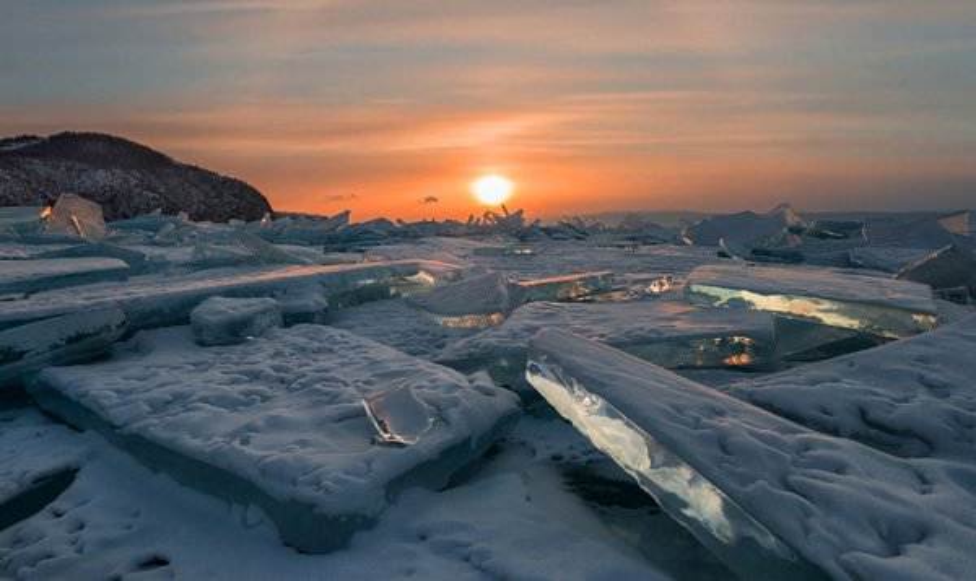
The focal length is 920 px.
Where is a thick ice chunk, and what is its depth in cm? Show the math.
Position in the image: (280, 423)
Edges: (31, 389), (490, 443)
Span in the image = √((490 - 31)² + (443 - 389)²) = 462 px
Actual span ≈ 140.0 cm
Distance from the camera = focal length · actual span / span in the image = 920 · 140.0 / 462 = 278.8 cm
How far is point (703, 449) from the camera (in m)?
2.191
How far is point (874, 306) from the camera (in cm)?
365.3
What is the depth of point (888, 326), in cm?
364.0
